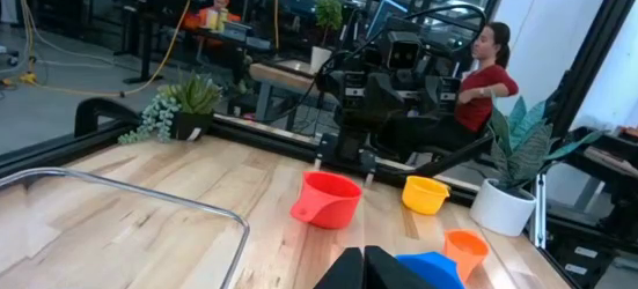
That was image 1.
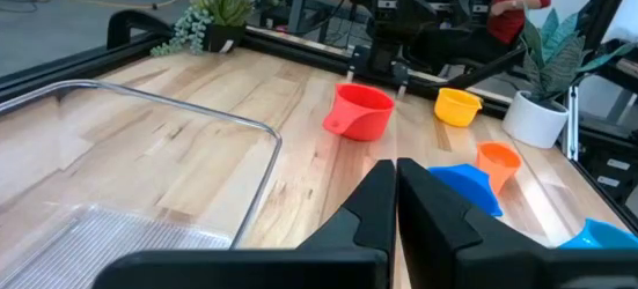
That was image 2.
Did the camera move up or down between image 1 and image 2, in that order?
down

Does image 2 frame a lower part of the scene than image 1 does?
yes

